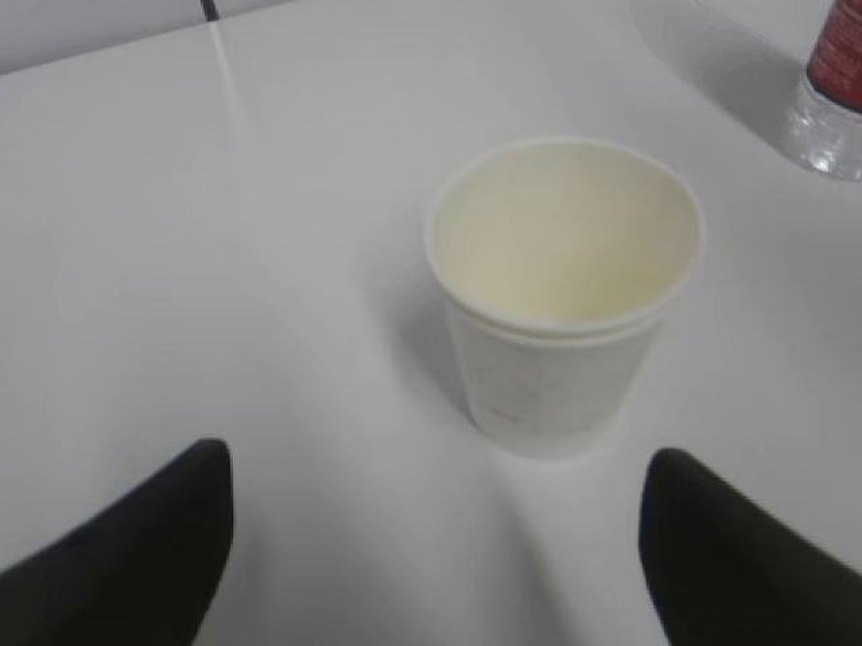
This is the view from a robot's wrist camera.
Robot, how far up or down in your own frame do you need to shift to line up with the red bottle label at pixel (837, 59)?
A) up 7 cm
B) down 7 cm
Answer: A
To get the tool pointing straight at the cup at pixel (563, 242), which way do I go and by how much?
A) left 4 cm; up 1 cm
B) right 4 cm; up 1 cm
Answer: B
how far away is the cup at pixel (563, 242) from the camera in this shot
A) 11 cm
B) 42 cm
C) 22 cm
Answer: C
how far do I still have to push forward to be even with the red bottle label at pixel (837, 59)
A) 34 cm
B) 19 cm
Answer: B
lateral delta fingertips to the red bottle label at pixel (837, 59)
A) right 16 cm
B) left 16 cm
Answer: A
